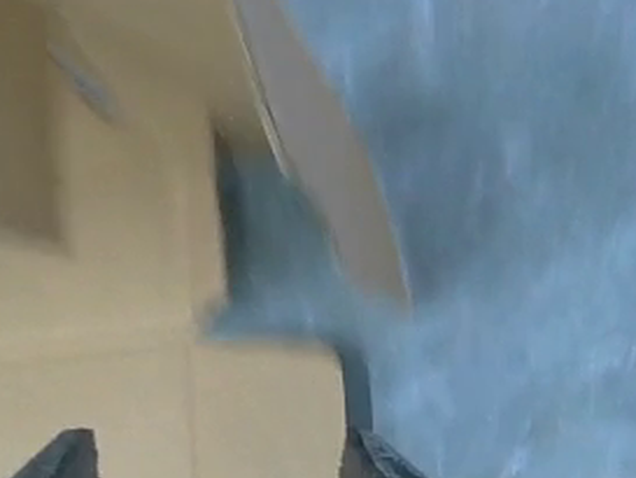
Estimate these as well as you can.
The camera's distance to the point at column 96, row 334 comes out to thirty-two centimetres.
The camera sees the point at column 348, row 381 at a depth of thirty centimetres.
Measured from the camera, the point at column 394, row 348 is thirty centimetres away.
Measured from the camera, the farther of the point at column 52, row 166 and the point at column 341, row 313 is the point at column 341, row 313.
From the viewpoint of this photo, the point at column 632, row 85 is thirty-one centimetres away.
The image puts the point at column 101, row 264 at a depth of thirty-three centimetres.
